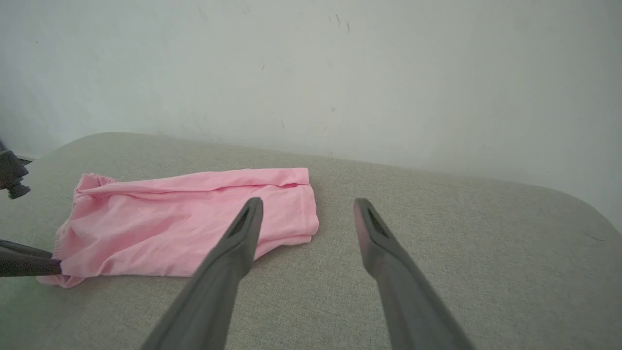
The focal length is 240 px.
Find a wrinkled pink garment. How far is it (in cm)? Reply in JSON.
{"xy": [143, 227], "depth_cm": 26.4}
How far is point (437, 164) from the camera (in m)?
0.514
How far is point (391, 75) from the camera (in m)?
0.443
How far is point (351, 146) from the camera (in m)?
0.553
